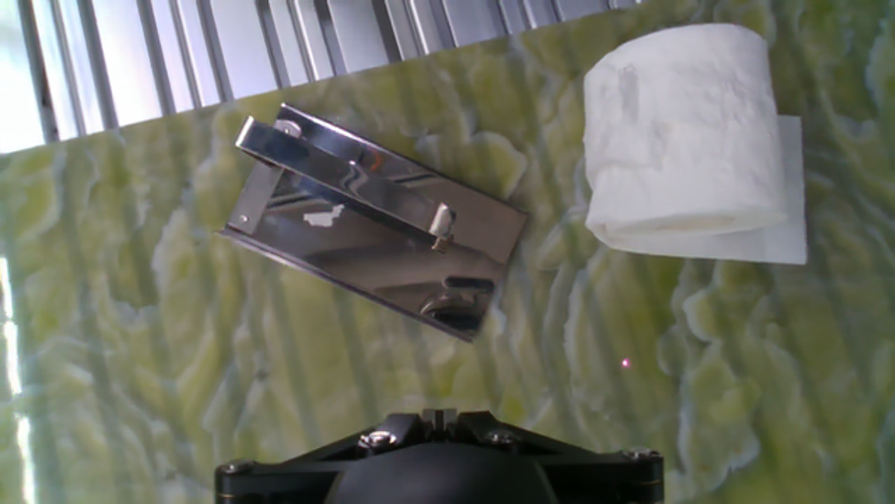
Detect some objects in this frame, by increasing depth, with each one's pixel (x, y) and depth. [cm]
1. white toilet paper roll: [690, 154]; 34.2 cm
2. metal toilet paper holder: [329, 202]; 42.0 cm

